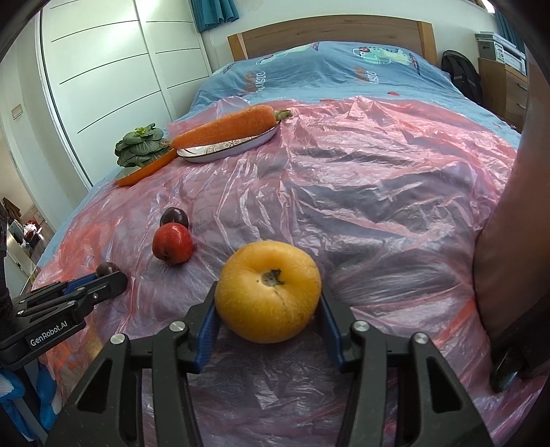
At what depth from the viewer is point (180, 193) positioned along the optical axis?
0.233 m

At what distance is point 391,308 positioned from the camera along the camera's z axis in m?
0.090

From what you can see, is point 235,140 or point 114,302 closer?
point 114,302

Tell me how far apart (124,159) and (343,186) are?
411 mm

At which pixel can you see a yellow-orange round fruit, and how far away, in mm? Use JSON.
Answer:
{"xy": [268, 291], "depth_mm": 86}

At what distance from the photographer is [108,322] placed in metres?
0.124

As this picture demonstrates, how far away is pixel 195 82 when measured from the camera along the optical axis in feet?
4.163

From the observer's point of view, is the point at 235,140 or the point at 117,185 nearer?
the point at 235,140

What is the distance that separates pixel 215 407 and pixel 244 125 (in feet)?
1.103

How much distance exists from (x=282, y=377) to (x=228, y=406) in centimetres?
3.3

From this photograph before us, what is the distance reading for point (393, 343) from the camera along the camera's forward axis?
65mm

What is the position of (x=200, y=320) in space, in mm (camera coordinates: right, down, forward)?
(-29, 38, 81)

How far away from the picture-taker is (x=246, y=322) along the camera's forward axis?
0.083 meters

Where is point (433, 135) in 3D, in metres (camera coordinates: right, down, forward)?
(0.203, -0.117, 0.181)

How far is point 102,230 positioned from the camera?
215 millimetres

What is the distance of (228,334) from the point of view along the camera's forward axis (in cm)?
10.8

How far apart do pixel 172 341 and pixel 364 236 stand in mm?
119

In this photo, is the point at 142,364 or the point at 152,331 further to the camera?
the point at 152,331
